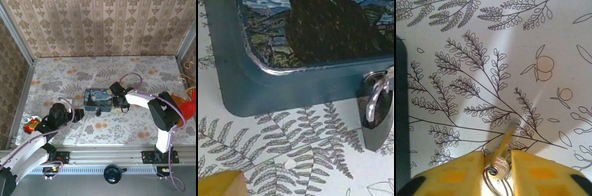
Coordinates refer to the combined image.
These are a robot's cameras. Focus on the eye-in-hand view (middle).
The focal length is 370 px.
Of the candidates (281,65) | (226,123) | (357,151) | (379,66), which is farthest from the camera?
(357,151)

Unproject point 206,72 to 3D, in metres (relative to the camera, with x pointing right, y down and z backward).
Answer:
(-0.054, -0.016, -0.227)

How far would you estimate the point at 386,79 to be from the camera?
0.210m

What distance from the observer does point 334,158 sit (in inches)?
9.30

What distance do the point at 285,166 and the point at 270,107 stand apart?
36 millimetres

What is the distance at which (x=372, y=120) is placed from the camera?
0.716 ft

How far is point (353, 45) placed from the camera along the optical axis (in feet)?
0.579

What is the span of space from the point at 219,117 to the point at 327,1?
0.304 feet

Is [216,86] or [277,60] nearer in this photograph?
[277,60]

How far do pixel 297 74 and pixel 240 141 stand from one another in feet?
0.243

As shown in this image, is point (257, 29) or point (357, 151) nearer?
point (257, 29)

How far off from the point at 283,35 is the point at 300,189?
10.0 cm

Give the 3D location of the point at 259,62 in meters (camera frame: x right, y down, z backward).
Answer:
(-0.015, -0.015, -0.157)

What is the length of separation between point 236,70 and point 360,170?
10.6cm

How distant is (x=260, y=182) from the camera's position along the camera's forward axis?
217mm

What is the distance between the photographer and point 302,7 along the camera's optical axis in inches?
6.85

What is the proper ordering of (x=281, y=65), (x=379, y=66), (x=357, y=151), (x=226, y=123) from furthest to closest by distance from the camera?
(x=357, y=151) → (x=226, y=123) → (x=379, y=66) → (x=281, y=65)

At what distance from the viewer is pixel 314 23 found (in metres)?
0.173

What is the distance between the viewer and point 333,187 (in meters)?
0.229

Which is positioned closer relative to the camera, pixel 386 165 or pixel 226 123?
pixel 226 123

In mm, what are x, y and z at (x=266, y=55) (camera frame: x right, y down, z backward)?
(-12, -18, -159)

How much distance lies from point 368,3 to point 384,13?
0.034 ft

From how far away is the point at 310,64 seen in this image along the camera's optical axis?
0.165 meters
